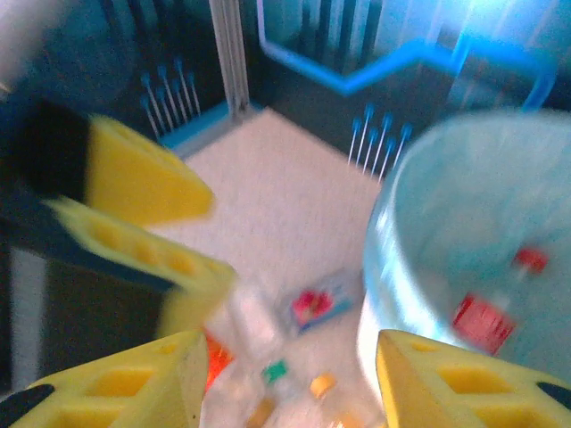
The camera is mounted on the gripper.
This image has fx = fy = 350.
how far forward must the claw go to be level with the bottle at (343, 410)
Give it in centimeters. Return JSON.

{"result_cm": 21.5}

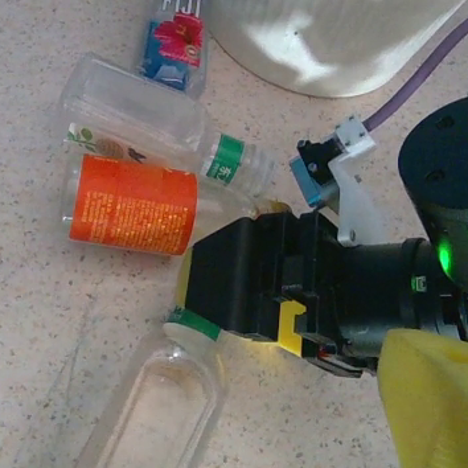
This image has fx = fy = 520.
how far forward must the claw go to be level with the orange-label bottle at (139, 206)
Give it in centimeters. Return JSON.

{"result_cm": 20.5}

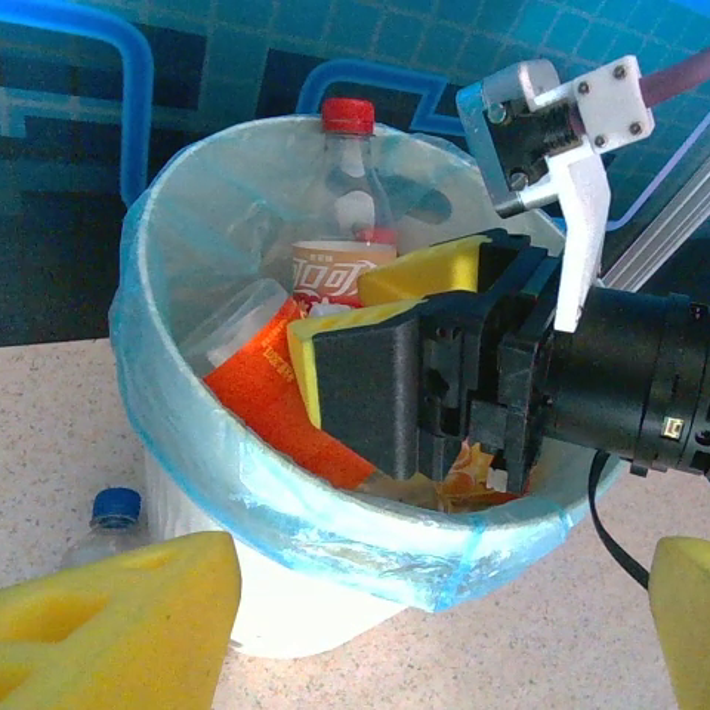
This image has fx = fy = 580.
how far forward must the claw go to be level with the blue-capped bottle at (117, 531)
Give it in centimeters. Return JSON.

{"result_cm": 23.1}

